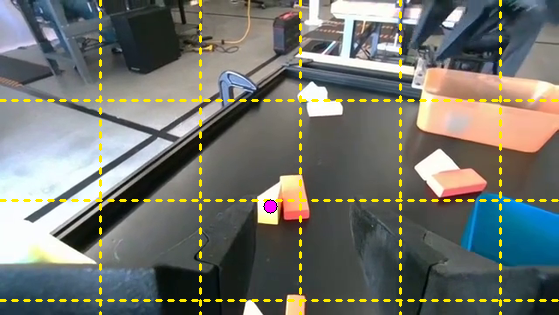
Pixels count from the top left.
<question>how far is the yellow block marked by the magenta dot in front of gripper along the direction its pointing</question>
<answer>7.2 in</answer>
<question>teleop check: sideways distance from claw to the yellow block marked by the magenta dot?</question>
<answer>0.9 in to the left</answer>
